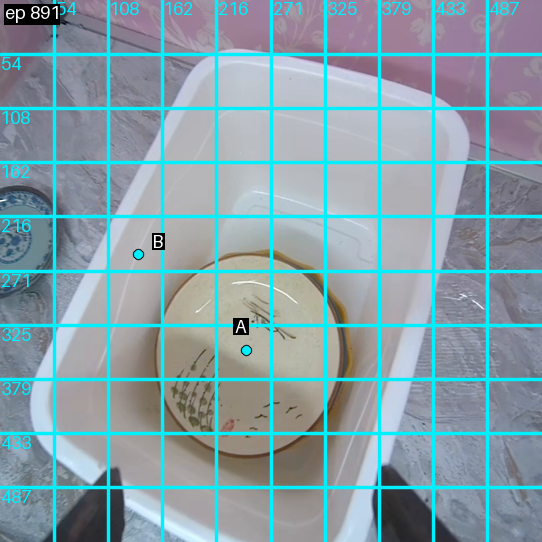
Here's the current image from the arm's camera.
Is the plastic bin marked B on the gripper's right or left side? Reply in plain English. Aligning the TCP with the plastic bin marked B requires a shift to the left.
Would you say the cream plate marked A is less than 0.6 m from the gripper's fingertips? yep
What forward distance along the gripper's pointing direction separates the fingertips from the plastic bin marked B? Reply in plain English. Along the tool axis, the plastic bin marked B sits beyond the tool tip by 0.223 m.
